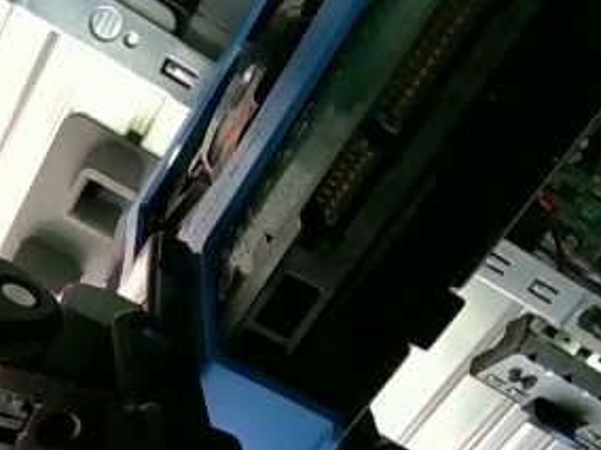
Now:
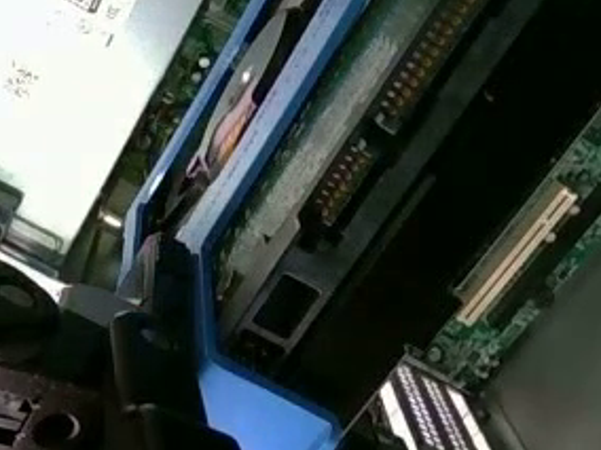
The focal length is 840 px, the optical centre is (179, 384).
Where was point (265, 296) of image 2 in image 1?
moved
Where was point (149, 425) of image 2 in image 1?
on the gripper
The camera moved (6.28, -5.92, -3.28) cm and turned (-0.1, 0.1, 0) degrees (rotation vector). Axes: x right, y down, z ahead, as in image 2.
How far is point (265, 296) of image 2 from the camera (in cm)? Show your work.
In image 1: it moved, so can't triangulate
Estimated depth ≈ 13.1 cm
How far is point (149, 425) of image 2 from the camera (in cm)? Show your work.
In image 1: it moves with the camera, so can't triangulate
Estimated depth ≈ 9.7 cm
